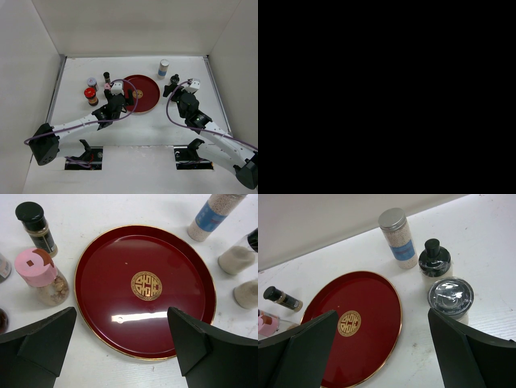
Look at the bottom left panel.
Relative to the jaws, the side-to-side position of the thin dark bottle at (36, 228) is 14 centimetres to the left.
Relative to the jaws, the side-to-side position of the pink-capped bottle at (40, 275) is 11 centimetres to the left.
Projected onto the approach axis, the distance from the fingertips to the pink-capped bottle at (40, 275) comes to 7 centimetres.
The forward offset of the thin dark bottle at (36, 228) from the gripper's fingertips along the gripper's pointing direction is 17 centimetres.
